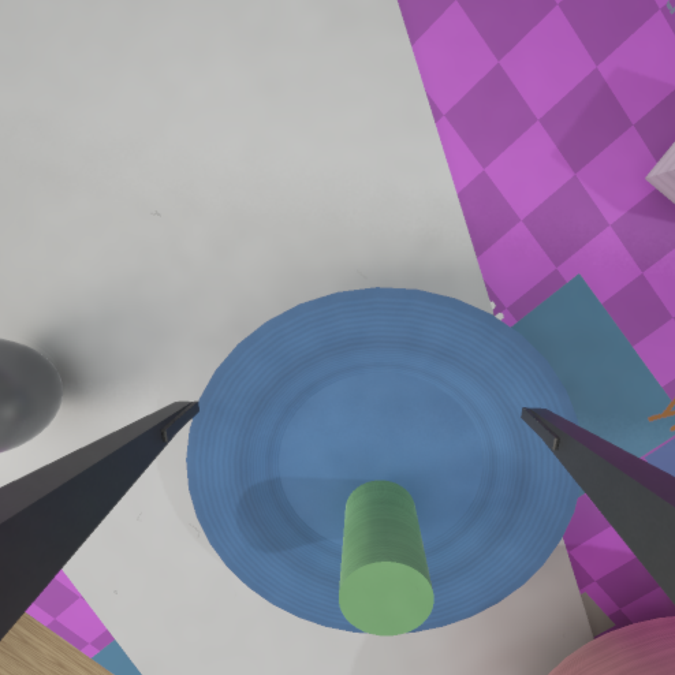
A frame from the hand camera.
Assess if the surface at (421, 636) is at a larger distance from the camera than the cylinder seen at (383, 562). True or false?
True.
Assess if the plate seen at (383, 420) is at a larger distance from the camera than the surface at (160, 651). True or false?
False.
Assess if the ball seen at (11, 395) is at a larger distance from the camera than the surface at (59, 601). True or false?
False.
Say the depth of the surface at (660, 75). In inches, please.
4.3
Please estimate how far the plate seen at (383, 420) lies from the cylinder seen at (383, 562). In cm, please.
5.1
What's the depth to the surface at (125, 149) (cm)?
12.7
